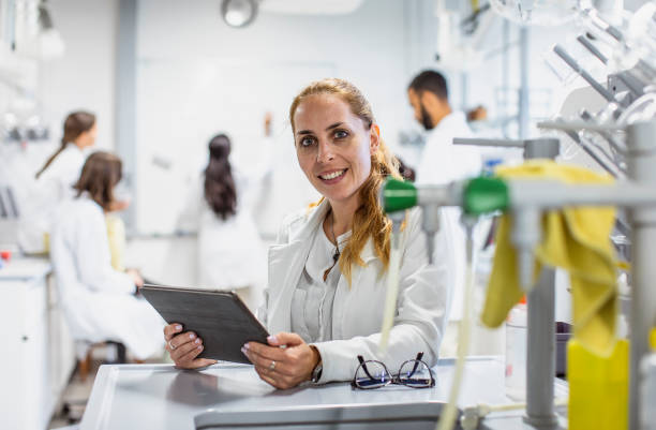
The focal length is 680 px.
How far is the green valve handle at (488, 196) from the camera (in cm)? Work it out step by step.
Edge pixels: (462, 196), (509, 196)
Real span ≈ 3.9 cm
Span in pixels = 509 − 462 = 47 px
Distance = focal length × real span / span in pixels = 680 × 3.9 / 47 = 56.4 cm
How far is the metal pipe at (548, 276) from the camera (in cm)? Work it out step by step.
Edge pixels: (540, 138), (540, 429)
Real span ≈ 36.7 cm
Span in pixels = 429 − 138 = 291 px
Distance = focal length × real span / span in pixels = 680 × 36.7 / 291 = 85.8 cm
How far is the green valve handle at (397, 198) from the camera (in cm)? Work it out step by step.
Edge pixels: (380, 196), (417, 196)
Real span ≈ 3.6 cm
Span in pixels = 417 − 380 = 37 px
Distance = focal length × real span / span in pixels = 680 × 3.6 / 37 = 66.2 cm
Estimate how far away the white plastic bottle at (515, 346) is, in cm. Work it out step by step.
Edge pixels: (516, 305), (515, 400)
Real span ≈ 14.6 cm
Span in pixels = √((516 − 515)² + (400 − 305)²) = 95 px
Distance = focal length × real span / span in pixels = 680 × 14.6 / 95 = 104.5 cm
